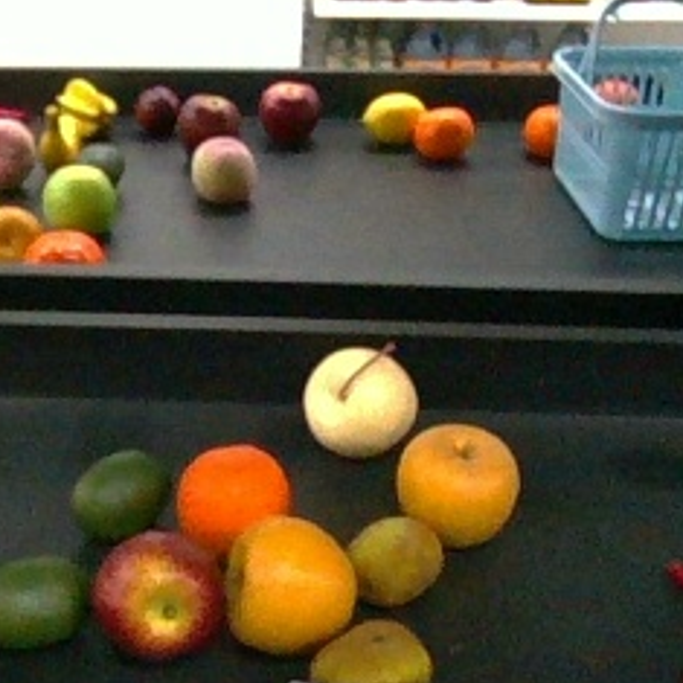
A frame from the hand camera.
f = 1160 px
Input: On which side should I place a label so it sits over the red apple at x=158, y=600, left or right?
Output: left
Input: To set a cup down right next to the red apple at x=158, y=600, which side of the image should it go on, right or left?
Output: left
